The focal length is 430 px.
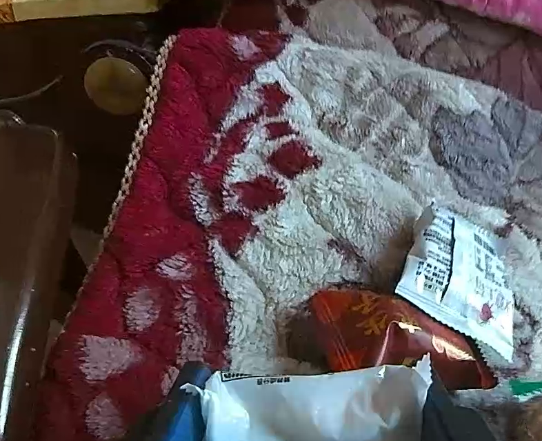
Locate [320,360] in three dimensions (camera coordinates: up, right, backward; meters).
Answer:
(-0.056, 0.019, -0.163)

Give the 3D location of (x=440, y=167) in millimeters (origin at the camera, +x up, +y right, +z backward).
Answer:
(34, 104, -246)

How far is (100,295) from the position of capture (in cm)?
19.7

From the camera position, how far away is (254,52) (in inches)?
10.14

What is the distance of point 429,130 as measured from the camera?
0.262 meters

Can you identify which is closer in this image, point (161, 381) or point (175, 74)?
point (161, 381)

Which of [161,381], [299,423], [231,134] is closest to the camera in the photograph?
[299,423]

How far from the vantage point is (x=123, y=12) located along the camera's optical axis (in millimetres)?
340

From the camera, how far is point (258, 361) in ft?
0.536

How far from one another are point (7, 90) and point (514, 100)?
55.8 centimetres

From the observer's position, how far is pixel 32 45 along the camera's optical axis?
389mm

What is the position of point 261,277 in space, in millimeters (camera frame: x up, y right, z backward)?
(-26, -4, -196)

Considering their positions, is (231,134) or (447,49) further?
(447,49)

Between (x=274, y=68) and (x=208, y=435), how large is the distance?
0.223 m

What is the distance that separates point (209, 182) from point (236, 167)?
19 millimetres

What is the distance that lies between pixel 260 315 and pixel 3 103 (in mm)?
506

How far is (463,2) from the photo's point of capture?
9.79 inches

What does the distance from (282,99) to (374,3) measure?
0.115 meters

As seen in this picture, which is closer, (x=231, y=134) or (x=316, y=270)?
(x=316, y=270)

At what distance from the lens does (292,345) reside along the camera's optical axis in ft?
0.564

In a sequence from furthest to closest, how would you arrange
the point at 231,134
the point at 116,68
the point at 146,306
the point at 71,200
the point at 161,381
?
the point at 116,68 → the point at 231,134 → the point at 71,200 → the point at 146,306 → the point at 161,381

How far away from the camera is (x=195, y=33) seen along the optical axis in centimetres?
26.4

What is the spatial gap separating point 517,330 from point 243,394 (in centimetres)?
15.6
